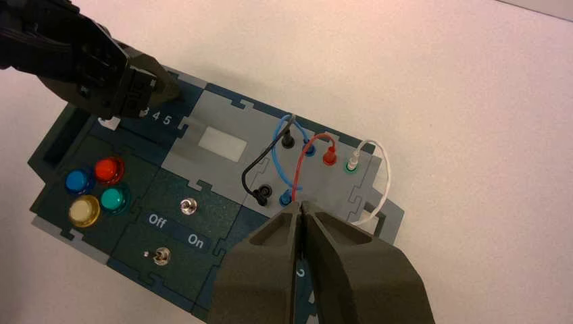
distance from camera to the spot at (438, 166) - 0.370 m
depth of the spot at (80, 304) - 0.354 m
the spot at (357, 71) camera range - 0.418 m
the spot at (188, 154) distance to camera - 0.307 m
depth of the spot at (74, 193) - 0.302 m
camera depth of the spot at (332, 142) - 0.298 m
